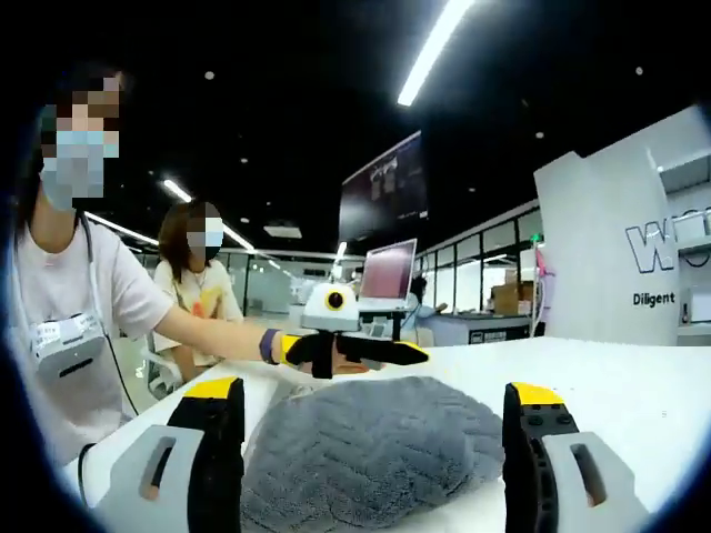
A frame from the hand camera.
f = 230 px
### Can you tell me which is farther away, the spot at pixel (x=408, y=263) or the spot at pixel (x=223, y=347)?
The spot at pixel (x=408, y=263).

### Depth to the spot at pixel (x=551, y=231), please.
2.021 meters.

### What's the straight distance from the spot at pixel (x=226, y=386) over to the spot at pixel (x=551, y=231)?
2.920 meters.

